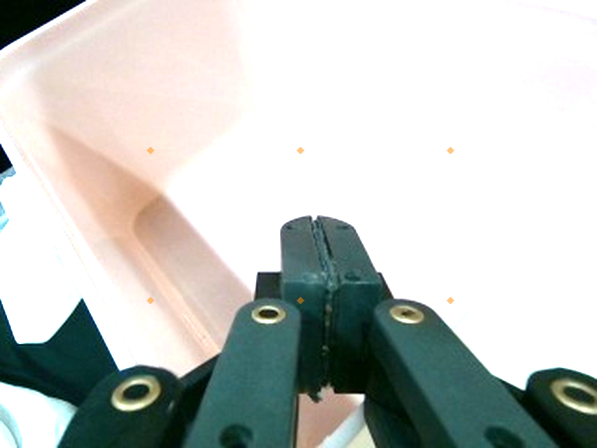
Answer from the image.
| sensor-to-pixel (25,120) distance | 192 millimeters |
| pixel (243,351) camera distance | 62 millimeters |
